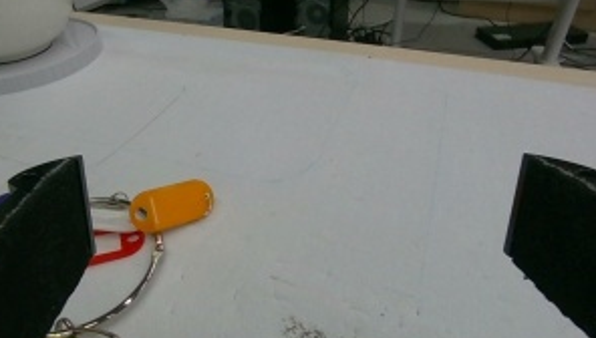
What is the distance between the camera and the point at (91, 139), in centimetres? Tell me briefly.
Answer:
The camera sees the point at (91, 139) at a depth of 30 cm.
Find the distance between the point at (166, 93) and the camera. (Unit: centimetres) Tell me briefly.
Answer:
The point at (166, 93) has a depth from the camera of 35 cm.
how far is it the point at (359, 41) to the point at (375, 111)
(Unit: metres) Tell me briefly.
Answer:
Measured point to point, the point at (359, 41) and the point at (375, 111) are 1.82 m apart.
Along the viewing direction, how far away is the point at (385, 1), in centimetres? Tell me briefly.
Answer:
The point at (385, 1) is at a depth of 257 cm.
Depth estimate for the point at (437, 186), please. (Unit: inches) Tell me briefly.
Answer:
Measured from the camera, the point at (437, 186) is 10 in away.
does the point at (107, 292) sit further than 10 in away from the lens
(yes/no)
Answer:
no
